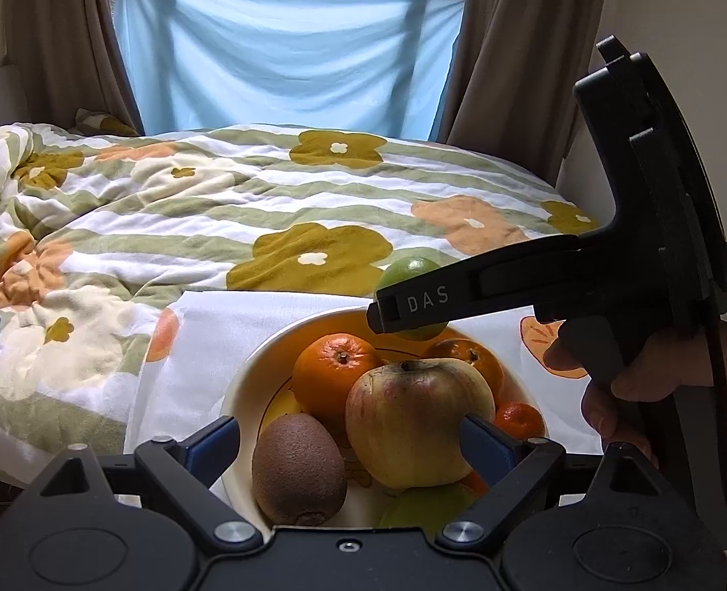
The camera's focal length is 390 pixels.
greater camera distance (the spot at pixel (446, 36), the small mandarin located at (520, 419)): the spot at pixel (446, 36)
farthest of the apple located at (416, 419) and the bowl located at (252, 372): the bowl
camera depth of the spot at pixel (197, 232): 27.8 in
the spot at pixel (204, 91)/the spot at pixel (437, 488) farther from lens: the spot at pixel (204, 91)
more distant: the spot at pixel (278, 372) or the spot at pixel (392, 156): the spot at pixel (392, 156)
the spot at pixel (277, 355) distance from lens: 9.5 in
